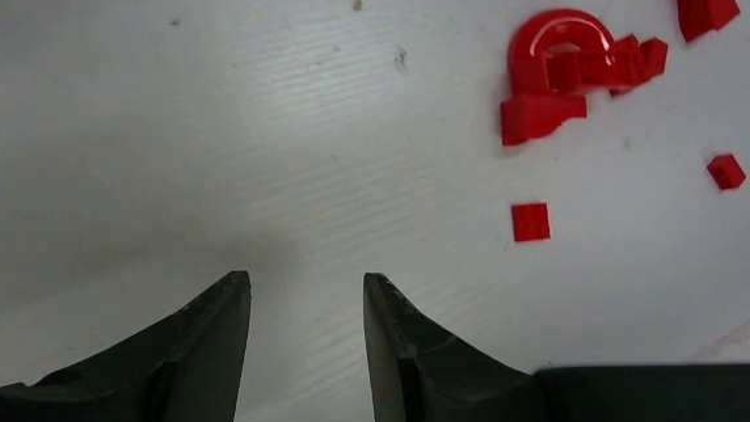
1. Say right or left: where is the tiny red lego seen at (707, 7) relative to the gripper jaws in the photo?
right
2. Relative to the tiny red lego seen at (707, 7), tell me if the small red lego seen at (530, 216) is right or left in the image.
left
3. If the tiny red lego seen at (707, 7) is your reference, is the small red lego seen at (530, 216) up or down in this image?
down
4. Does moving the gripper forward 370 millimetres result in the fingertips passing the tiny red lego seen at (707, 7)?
yes
